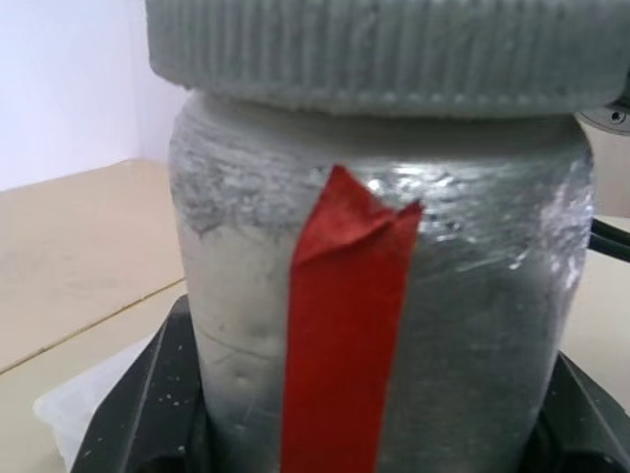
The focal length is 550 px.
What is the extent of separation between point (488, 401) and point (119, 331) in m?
0.313

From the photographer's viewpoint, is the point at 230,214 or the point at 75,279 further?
the point at 75,279

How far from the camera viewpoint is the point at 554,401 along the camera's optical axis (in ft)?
0.217

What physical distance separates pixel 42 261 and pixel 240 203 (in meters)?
0.436

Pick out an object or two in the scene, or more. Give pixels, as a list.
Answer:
- jar [448, 349]
- ribbed grey lid [393, 39]
- clear box [90, 401]

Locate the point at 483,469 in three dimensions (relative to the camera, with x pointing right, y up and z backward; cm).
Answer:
(1.9, -2.6, -6.0)

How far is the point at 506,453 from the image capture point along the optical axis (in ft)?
0.201

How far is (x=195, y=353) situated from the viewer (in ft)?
0.228

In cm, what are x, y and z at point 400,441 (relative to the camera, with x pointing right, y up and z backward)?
(0.9, -2.2, -5.7)

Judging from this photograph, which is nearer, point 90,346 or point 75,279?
point 90,346

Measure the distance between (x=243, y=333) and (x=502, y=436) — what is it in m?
0.031

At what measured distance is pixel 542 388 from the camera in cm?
6.3

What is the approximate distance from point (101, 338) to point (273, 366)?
0.299 metres

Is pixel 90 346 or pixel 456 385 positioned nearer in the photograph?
pixel 456 385

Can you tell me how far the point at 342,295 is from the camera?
5.8cm

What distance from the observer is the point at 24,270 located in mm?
415

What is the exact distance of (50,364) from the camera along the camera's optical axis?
0.959 feet

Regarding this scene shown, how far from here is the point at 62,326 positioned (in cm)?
33.4
